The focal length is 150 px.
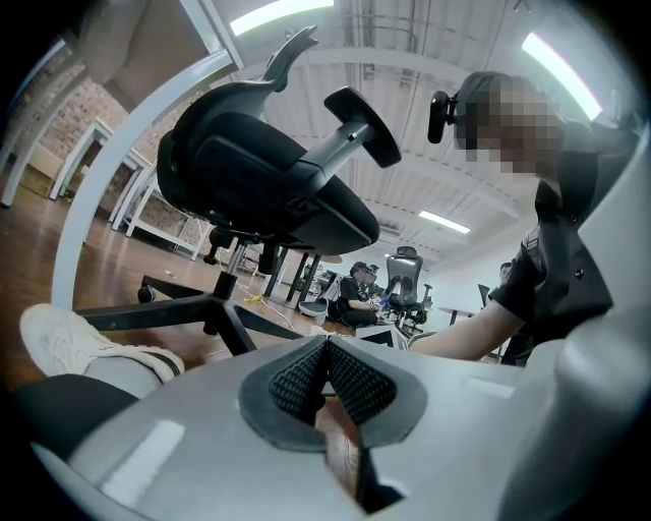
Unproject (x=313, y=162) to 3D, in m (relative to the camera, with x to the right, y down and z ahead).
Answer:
(-0.016, -0.146, 0.207)

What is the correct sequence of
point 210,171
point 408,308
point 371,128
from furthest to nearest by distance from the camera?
point 408,308
point 371,128
point 210,171

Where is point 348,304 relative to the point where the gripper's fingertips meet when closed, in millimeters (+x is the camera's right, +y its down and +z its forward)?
(261, 465, 1587)

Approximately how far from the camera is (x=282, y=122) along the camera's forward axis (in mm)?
2370

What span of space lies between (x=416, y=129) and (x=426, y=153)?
19.10 inches

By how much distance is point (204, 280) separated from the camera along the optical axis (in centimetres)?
113.4

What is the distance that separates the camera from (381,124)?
264 millimetres

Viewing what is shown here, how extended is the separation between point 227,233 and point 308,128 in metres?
3.185

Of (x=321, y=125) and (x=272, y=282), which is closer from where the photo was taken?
(x=272, y=282)

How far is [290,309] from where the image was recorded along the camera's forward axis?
1.506 metres

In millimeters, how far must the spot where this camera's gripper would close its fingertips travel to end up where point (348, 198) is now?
268

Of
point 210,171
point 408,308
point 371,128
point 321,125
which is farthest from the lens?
point 321,125

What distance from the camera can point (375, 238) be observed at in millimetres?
390

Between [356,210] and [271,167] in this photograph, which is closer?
[271,167]

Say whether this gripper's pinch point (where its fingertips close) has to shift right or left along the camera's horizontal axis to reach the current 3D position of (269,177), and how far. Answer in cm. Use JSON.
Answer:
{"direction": "left", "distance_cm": 9.9}

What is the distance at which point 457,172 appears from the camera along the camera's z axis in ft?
6.650

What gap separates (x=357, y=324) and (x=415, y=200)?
3174 mm

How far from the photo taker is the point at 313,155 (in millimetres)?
211

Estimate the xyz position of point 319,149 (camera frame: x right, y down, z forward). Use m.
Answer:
(-0.008, -0.180, 0.218)

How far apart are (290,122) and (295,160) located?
3.331 metres

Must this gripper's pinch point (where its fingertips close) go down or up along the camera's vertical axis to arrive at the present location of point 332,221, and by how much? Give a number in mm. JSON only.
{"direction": "up", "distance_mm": 136}

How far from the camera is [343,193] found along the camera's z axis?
0.296 metres

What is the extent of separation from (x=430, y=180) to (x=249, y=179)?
3512 millimetres

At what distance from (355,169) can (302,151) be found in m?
3.413

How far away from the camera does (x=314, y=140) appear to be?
2611 millimetres

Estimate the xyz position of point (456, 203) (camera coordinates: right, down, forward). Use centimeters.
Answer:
(288.8, -124.3, 264.9)

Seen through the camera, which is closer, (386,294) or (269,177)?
(269,177)
